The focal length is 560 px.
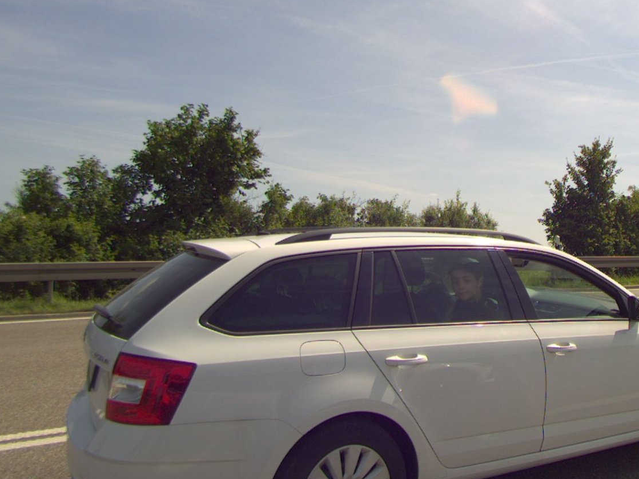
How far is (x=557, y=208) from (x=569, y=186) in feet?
2.93

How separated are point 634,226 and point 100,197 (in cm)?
1819

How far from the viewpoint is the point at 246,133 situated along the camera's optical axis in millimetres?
15825

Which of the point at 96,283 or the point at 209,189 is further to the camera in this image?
the point at 209,189

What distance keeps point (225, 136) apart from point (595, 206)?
43.4ft

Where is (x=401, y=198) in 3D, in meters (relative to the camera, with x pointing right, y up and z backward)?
(2.43, 1.16, -16.36)

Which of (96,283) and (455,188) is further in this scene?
(455,188)

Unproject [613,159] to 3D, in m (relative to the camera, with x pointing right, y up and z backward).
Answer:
(10.97, 2.91, -19.64)

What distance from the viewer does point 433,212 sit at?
56.9ft

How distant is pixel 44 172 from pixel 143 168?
2120mm

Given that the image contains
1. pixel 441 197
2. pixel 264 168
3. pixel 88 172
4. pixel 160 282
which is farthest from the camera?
pixel 441 197

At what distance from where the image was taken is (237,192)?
1556cm

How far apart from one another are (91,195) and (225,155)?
321 centimetres

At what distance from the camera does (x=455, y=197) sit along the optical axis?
17875 millimetres

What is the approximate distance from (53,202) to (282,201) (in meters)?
5.61

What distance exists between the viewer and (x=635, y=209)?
20.2 meters

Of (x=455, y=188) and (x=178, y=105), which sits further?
(x=455, y=188)

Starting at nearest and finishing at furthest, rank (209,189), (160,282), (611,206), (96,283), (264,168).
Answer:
(96,283), (160,282), (209,189), (264,168), (611,206)

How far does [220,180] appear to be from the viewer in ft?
50.2

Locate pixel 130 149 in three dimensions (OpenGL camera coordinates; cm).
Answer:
(-477, 224, -1538)

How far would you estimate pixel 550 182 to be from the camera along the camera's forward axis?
19804 millimetres

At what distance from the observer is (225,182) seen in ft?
50.4

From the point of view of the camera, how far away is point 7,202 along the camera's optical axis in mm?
13845
